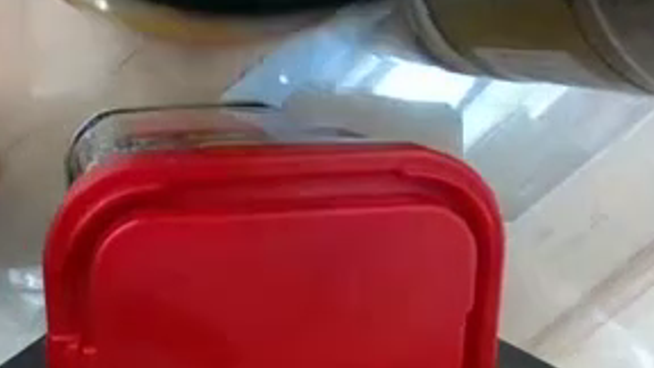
The estimated depth of pixel column 137, row 62 from the camera is 6 inches.
The estimated depth of pixel column 589, row 260 from the camera is 7 inches.
The estimated depth of pixel column 309, row 151 from the camera is 3 inches.
The estimated depth of pixel column 398, row 219 from the camera is 3 inches.
The estimated depth of pixel column 475, row 366 from the camera is 3 inches.
